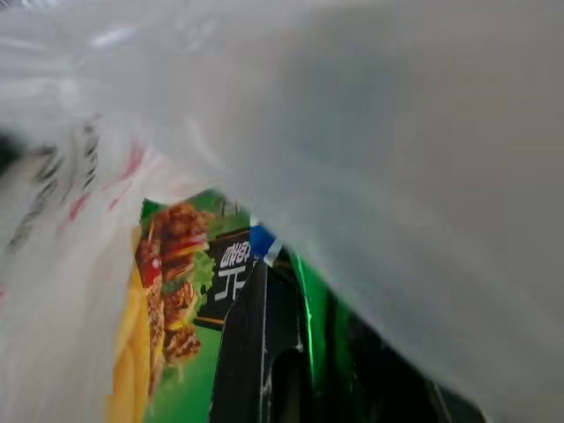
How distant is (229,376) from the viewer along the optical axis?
2.35 inches

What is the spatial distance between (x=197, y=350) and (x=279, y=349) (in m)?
0.06

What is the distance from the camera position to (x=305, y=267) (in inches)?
3.06

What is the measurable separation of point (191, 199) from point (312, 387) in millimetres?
108

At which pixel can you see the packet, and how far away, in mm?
(166, 326), 118 mm

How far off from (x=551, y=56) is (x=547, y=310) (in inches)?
4.78

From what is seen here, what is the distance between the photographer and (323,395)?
0.204 ft

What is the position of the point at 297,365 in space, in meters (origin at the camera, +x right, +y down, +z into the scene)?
(0.004, 0.027, 0.062)

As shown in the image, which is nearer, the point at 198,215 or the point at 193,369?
the point at 193,369

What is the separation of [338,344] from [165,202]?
0.432 feet

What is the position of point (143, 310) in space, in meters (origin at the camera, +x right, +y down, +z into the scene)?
(-0.050, 0.037, 0.128)

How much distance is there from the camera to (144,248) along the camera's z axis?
0.15 m

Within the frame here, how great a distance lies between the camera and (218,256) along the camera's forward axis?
0.12 meters

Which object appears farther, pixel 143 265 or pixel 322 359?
pixel 143 265

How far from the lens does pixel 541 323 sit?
0.342 ft

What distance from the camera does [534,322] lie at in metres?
0.10

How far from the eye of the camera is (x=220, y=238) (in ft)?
0.42

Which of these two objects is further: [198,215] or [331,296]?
[198,215]
